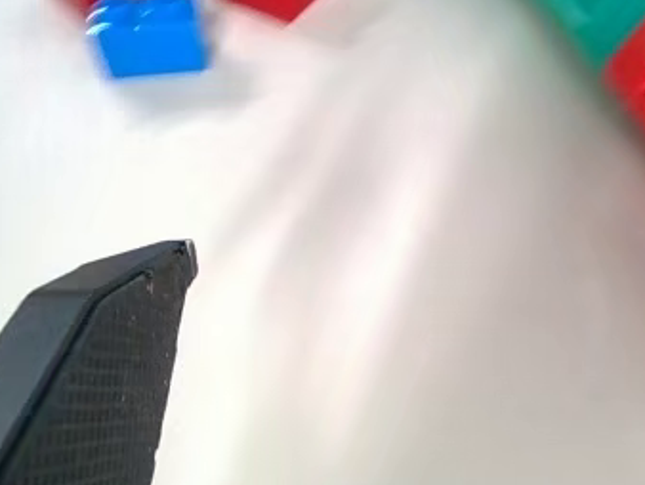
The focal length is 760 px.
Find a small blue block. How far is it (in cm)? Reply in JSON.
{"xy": [147, 35], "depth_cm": 22.5}
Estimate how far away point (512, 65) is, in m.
0.237
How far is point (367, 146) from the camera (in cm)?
21.8
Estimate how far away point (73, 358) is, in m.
0.068
